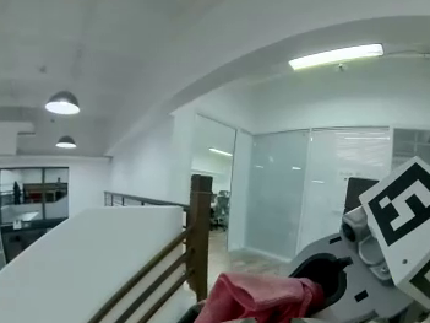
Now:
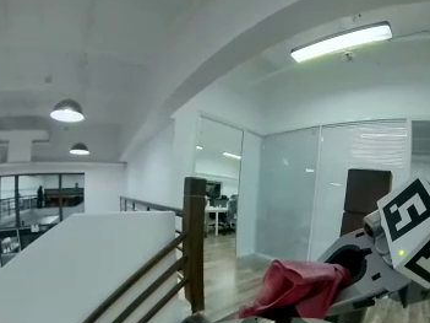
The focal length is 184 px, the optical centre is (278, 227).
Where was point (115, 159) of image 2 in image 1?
[101, 153]
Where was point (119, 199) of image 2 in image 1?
[104, 194]
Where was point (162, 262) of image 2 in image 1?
[169, 255]
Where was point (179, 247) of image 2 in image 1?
[184, 241]
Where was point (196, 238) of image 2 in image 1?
[202, 232]
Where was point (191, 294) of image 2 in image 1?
[196, 284]
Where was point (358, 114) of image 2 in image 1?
[345, 120]
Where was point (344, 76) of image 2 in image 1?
[334, 83]
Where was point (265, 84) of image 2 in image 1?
[258, 85]
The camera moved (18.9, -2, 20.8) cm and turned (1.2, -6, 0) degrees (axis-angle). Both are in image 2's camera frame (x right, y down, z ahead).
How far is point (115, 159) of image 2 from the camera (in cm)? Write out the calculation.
In image 1: (101, 153)
Lens distortion: too large to triangulate
Depth by eye: about 481.8 cm
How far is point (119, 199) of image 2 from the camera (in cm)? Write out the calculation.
In image 1: (104, 194)
Lens distortion: too large to triangulate
Depth by eye: about 540.6 cm
